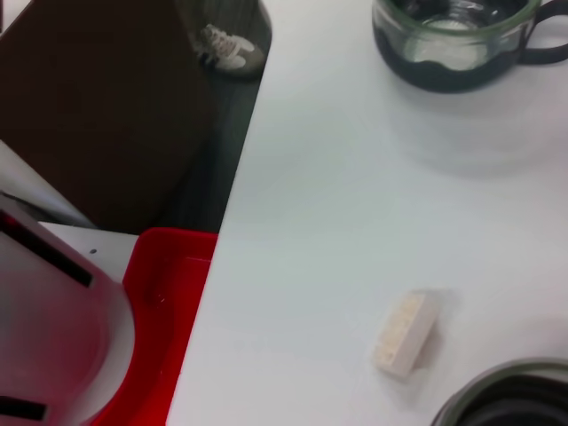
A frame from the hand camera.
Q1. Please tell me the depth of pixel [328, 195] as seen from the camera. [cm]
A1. 25.4 cm

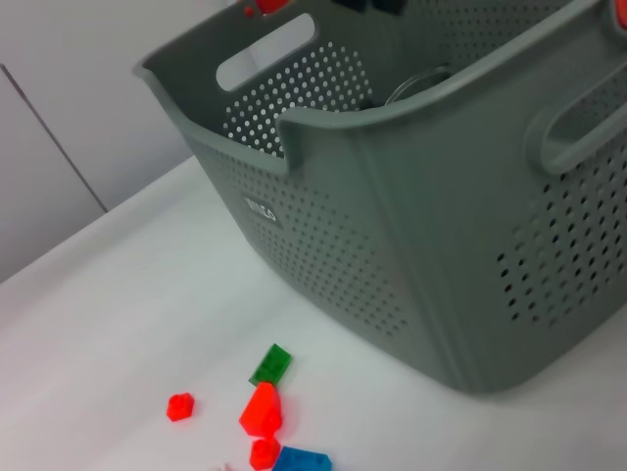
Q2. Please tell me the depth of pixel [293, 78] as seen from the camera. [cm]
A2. 57.1 cm

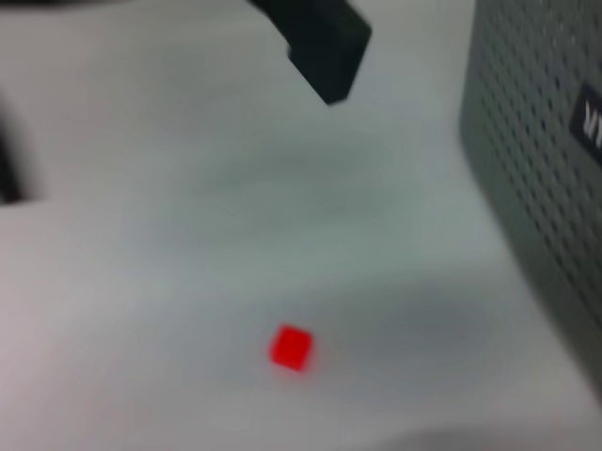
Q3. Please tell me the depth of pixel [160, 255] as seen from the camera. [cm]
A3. 31.6 cm

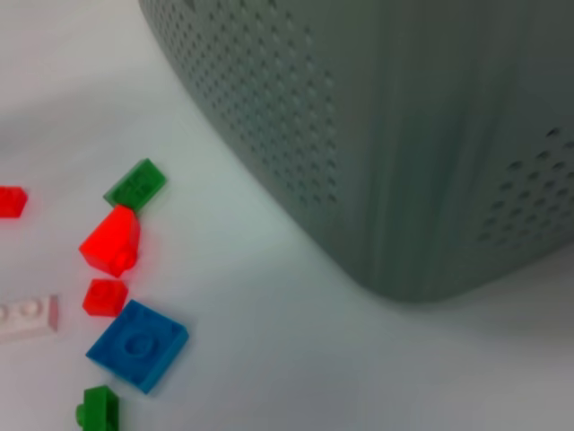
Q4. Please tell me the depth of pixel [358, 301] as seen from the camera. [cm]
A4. 25.7 cm

